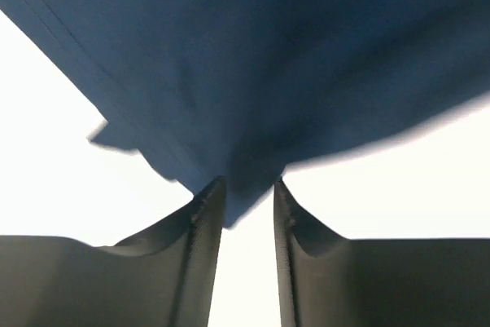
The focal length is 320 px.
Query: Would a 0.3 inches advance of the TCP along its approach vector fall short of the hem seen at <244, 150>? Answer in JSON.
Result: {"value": true}
